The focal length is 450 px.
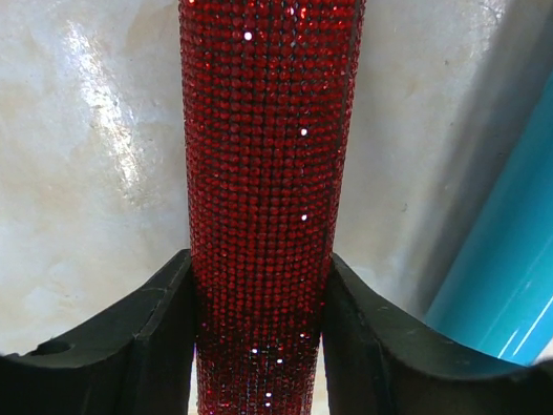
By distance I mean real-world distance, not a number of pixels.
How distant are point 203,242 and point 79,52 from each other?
0.06 m

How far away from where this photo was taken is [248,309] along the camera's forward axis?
0.375 ft

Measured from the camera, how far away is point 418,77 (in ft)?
0.41

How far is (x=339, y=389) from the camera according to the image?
0.11 metres

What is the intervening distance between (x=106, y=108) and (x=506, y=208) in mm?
113

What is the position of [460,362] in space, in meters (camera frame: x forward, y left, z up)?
(0.066, -0.026, -0.022)

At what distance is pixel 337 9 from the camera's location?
8.7 centimetres

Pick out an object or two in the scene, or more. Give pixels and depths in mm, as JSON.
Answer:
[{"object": "red microphone", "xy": [267, 143], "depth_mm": 94}]

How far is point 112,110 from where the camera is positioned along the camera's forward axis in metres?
0.13

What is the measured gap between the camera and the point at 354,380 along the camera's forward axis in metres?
0.09

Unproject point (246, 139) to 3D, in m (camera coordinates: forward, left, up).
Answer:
(0.094, 0.006, 0.014)

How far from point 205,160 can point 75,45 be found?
0.06m

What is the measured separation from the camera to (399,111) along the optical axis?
0.13 meters

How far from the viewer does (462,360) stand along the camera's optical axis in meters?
0.07

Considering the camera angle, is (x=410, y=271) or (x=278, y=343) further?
(x=410, y=271)

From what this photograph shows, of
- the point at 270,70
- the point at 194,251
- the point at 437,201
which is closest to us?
the point at 270,70

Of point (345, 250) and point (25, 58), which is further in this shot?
point (345, 250)

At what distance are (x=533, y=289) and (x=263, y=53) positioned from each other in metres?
0.09
